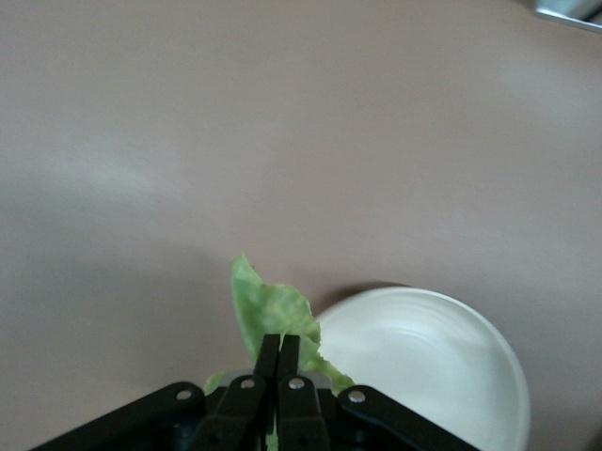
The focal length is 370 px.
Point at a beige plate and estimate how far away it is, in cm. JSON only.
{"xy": [423, 367], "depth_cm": 29.5}
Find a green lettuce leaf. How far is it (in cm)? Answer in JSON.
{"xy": [268, 311], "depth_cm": 16.8}
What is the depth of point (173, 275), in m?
0.303
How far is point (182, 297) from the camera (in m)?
0.303
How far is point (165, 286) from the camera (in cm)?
30.3
